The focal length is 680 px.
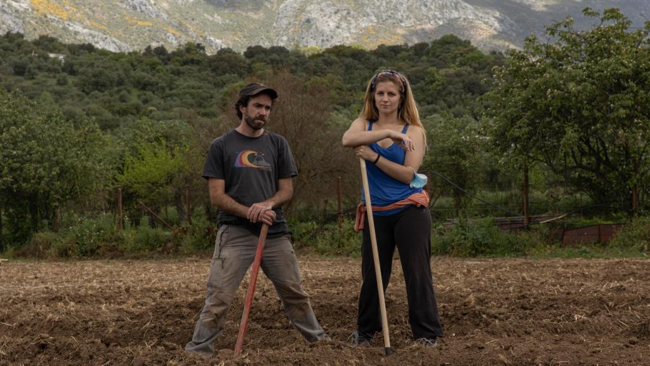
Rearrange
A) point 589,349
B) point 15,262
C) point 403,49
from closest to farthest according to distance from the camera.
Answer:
point 589,349 < point 15,262 < point 403,49

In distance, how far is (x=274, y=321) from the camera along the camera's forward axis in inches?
272

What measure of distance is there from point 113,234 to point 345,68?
40.3 m

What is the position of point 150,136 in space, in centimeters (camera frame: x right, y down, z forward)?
(-832, -222, 3253)

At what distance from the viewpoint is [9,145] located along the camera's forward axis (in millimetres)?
21625

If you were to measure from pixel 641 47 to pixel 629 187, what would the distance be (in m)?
3.39

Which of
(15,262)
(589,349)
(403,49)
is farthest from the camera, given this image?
(403,49)

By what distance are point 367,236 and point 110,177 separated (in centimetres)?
2399

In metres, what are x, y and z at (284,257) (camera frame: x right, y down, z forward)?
(-0.33, 0.60, 5.51)

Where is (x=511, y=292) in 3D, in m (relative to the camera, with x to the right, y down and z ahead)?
(2.10, 1.23, 7.68)

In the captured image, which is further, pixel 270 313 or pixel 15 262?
pixel 15 262

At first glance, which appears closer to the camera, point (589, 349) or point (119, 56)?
point (589, 349)

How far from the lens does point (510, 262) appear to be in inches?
511

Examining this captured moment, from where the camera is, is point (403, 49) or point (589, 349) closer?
point (589, 349)

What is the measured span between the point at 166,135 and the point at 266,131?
2865 cm

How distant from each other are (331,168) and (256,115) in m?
15.4

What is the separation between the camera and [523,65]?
18.3 m

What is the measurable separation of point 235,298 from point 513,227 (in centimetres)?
979

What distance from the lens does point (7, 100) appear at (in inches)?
995

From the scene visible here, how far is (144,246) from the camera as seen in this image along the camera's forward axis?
18781mm

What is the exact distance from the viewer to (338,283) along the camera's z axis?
9555 millimetres

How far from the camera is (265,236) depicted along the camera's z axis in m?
5.34

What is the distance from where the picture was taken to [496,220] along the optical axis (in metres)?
16.0
